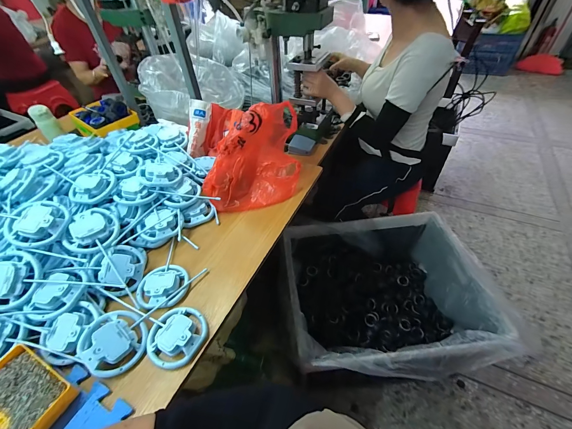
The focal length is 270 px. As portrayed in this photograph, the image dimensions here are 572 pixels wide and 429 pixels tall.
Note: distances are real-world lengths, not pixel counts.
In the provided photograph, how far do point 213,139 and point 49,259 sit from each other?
1.692ft

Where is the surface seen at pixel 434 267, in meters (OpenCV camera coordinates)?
(0.647, 0.231, 1.165)

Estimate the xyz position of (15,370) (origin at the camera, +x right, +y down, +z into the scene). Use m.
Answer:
(-0.453, 0.262, 0.448)

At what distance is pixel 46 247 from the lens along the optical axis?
1.800 feet

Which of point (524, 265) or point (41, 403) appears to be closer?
point (41, 403)

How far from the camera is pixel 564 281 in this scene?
144.3cm

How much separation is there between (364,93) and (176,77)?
0.731 metres

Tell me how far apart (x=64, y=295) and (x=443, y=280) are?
1.212 meters

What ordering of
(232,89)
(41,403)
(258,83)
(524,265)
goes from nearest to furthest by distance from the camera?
(41,403) → (232,89) → (258,83) → (524,265)

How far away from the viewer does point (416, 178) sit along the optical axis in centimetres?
115.1

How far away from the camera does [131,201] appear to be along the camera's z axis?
2.100 ft

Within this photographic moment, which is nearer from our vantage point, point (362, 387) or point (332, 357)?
point (332, 357)

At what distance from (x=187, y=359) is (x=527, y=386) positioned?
4.857 ft

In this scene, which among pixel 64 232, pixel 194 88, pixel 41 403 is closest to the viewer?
pixel 41 403

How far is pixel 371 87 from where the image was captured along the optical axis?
3.136ft

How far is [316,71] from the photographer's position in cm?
86.8

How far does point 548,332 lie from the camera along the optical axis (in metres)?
1.285

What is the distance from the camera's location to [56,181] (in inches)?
24.84

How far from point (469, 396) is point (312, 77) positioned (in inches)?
54.92

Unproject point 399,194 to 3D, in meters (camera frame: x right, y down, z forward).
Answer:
(0.481, -0.087, 1.133)

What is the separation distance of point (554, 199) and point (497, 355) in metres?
1.859

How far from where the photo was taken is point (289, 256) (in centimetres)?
102.4

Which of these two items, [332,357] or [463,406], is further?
[463,406]
